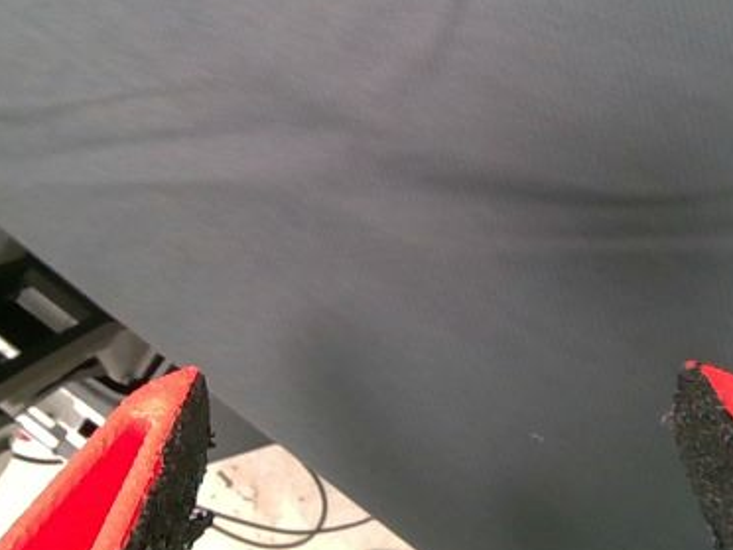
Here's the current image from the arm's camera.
If you stretched a string from pixel (625,444) straight to pixel (412,231), how long would it be? I need it in cm. Round it. Number only.
=> 6
How do pixel (251,282) and pixel (700,69) compare, which is closer to the camera?
=> pixel (700,69)
Is it pixel (666,196) or pixel (182,483) that's closer to the camera?
=> pixel (182,483)
Find the distance between pixel (700,69) and pixel (182,483). I need it in cm. Round it. Number only.
=> 10
What's the z-distance of pixel (550,430) from the camera? I need it in cm. Round it. Number only.
=> 15
Please estimate how far pixel (550,430) lies from pixel (251,282). I need it in cm. Round it. Number only.
=> 6
Depth estimate for pixel (625,444), please. I need it in cm. Round it. Number only.
=> 14
